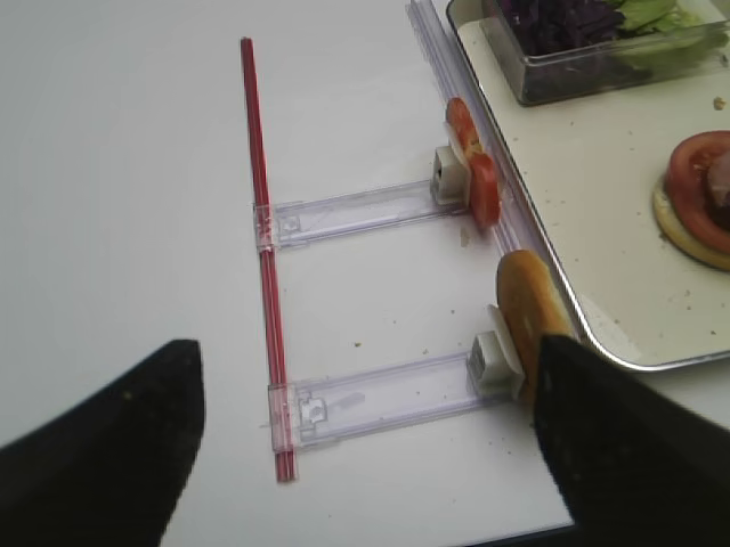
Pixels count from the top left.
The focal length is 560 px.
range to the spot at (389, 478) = 308 mm
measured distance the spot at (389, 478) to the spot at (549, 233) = 193 mm
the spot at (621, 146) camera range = 423 mm
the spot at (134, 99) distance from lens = 497 mm
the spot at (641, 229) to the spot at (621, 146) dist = 77 mm
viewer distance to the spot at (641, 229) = 381 mm
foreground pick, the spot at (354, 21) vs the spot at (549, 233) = the spot at (549, 233)
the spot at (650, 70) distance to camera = 446 mm
